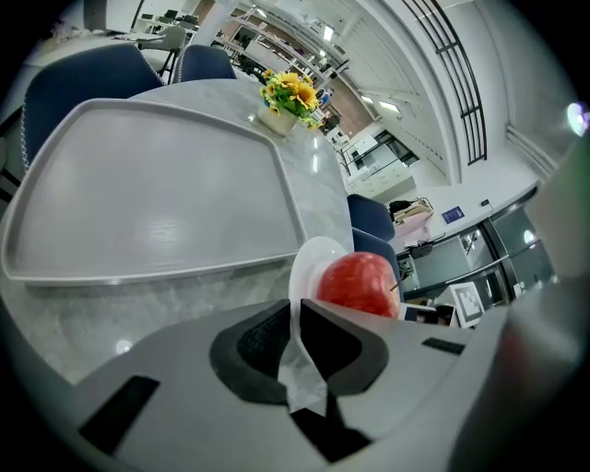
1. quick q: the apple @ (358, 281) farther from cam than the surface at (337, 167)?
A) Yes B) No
B
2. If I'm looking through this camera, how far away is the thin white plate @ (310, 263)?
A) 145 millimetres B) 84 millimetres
A
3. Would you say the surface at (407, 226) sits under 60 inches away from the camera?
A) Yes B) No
B
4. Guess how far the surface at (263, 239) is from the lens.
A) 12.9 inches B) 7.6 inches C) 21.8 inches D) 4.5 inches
B
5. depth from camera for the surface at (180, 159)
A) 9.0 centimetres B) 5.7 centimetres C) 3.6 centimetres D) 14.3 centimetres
D
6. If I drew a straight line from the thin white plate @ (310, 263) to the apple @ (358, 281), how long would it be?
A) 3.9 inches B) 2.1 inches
B
